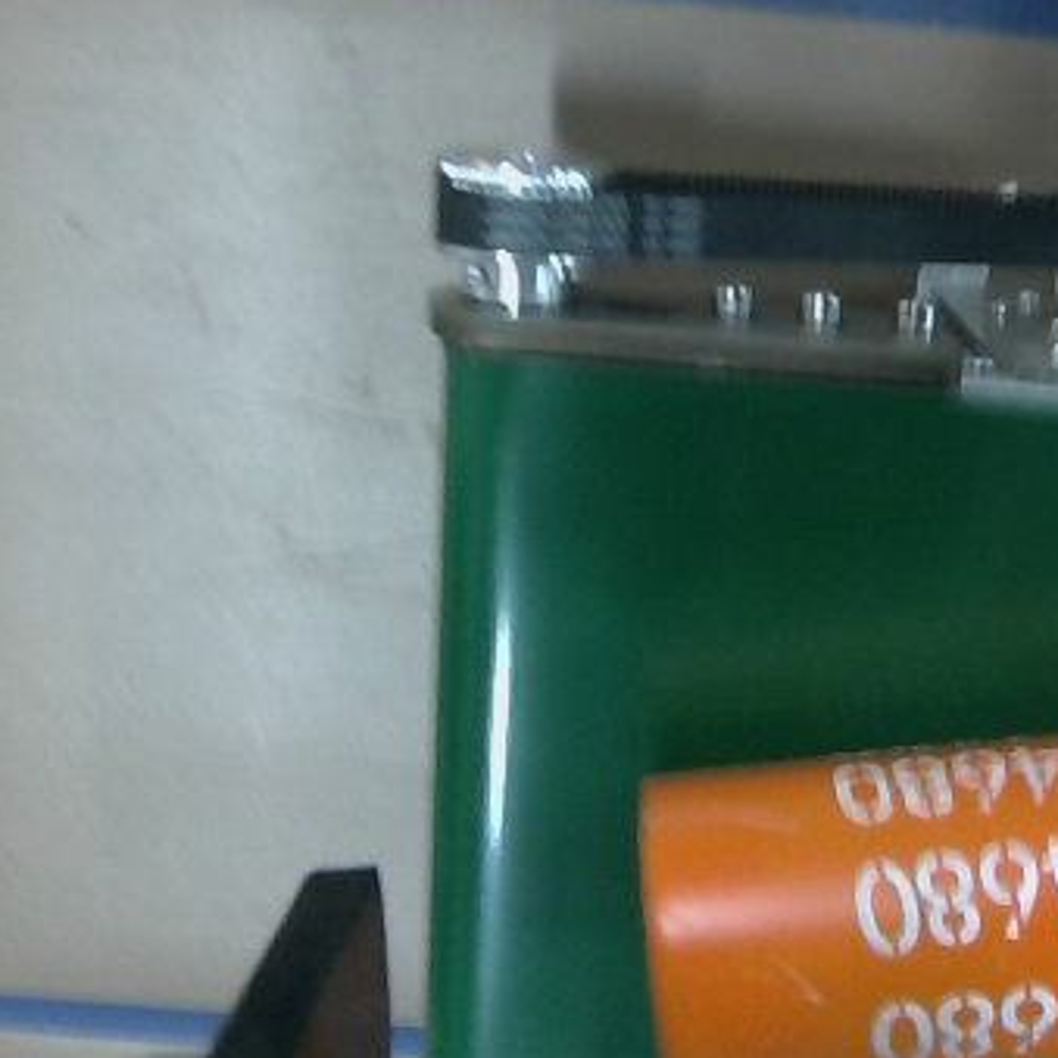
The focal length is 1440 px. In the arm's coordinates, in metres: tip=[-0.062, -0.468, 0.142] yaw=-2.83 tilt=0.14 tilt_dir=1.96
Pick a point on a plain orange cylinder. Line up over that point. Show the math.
Plain orange cylinder: pixel (959, 912)
Spot straight below the gripper: (771, 603)
Gap right in the image ~ 0.026 m
Gap up in the image ~ -0.034 m
Image right, in the arm's axes = (cos(yaw), sin(yaw)) = (cos(-2.83), sin(-2.83)) = (-0.952, -0.307)
Image up, in the arm's axes = (-sin(yaw), cos(yaw)) = (0.307, -0.952)
Move = gap right * image right + gap up * image up = 0.026 * (-0.952, -0.307) + (-0.034) * (0.307, -0.952) = (-0.035, 0.024) m
Goal = tip + move = (-0.062, -0.468) + (-0.035, 0.024) = (-0.097, -0.444) m
Distance to move = sqrt((-0.035)**2 + 0.024**2) = 0.042 m
Already lined up (within 0.02 m)? 0.042 >= 0.02, so no
